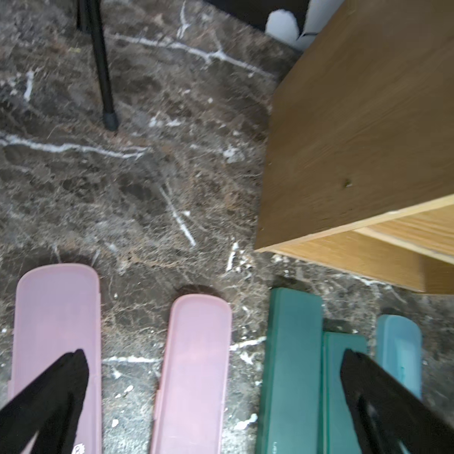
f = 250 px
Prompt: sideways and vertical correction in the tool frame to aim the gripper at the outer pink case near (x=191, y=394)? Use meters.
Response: left: 0.030 m and down: 0.195 m

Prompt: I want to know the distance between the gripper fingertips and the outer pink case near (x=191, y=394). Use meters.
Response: approximately 0.223 m

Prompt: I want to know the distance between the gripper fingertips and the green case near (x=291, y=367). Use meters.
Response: approximately 0.262 m

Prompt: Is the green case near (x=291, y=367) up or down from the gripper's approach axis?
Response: down

